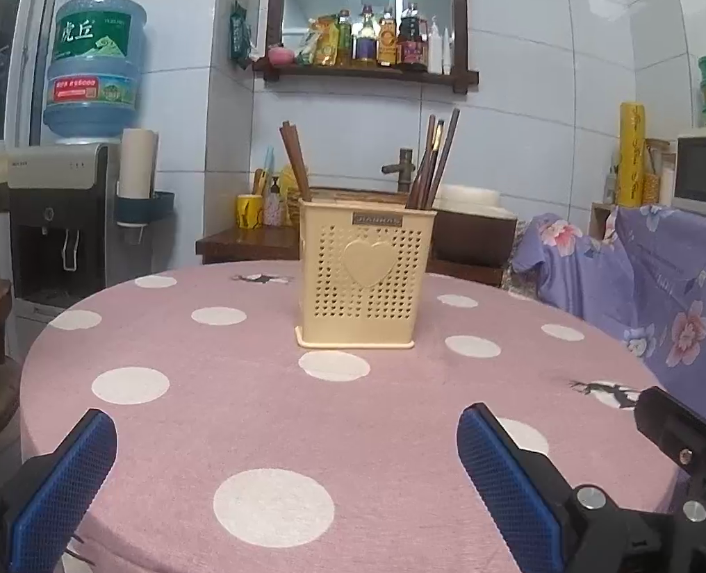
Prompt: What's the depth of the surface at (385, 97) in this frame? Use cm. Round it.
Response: roughly 138 cm

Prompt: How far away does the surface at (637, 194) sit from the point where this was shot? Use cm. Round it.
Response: roughly 118 cm

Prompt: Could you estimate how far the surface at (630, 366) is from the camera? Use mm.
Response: roughly 472 mm

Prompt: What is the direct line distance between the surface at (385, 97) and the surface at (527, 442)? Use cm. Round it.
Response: roughly 132 cm

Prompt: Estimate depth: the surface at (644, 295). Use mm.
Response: roughly 1010 mm

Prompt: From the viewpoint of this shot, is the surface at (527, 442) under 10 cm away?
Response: no

